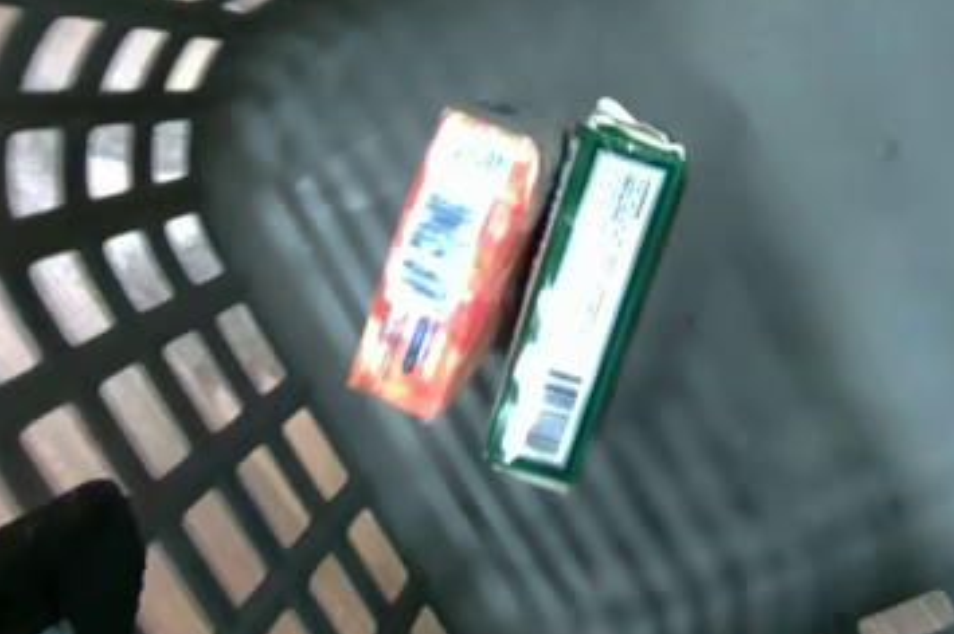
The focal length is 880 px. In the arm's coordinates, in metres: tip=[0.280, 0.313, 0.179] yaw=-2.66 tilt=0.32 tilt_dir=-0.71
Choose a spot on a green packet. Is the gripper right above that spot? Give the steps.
Green packet: at (619, 184)
Where the gripper would land: (634, 279)
Error right in the picture ≈ -0.004 m
Error up in the picture ≈ 0.024 m
Picture right, in the arm's axes = (cos(yaw), sin(yaw)) = (cos(-2.66), sin(-2.66)) = (-0.886, -0.463)
Picture up, in the arm's axes = (-sin(yaw), cos(yaw)) = (0.463, -0.886)
Move = error right × picture right + error up × picture up = -0.004 × (-0.886, -0.463) + 0.024 × (0.463, -0.886) = (0.015, -0.019) m
Goal = tip + move = (0.280, 0.313) + (0.015, -0.019) = (0.295, 0.294) m
Distance to move = √(0.015² + (-0.019)²) = 0.024 m
Lined up (within 0.02 m)? 0.024 ≥ 0.02, so no
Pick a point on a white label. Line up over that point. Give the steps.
White label: at (579, 304)
Where the gripper would land: (634, 279)
Error right in the picture ≈ -0.014 m
Error up in the picture ≈ -0.007 m
Picture right, in the arm's axes = (cos(yaw), sin(yaw)) = (cos(-2.66), sin(-2.66)) = (-0.886, -0.463)
Picture up, in the arm's axes = (-sin(yaw), cos(yaw)) = (0.463, -0.886)
Move = error right × picture right + error up × picture up = -0.014 × (-0.886, -0.463) + (-0.007) × (0.463, -0.886) = (0.009, 0.013) m
Goal = tip + move = (0.280, 0.313) + (0.009, 0.013) = (0.289, 0.326) m
Distance to move = √(0.009² + 0.013²) = 0.016 m
Lined up to begin with (within 0.02 m)? 0.016 < 0.02, so yes
